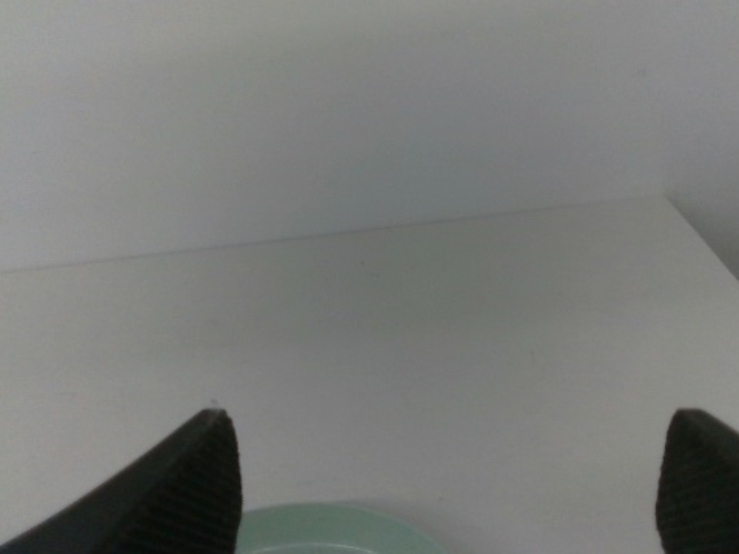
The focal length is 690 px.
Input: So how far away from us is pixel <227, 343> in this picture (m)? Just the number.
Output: 0.509
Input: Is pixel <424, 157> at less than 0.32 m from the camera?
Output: No.
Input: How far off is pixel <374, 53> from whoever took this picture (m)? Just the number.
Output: 0.581
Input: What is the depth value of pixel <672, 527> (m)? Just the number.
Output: 0.112
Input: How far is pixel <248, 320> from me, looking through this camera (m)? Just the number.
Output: 0.535
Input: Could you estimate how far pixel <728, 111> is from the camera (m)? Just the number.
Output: 0.592
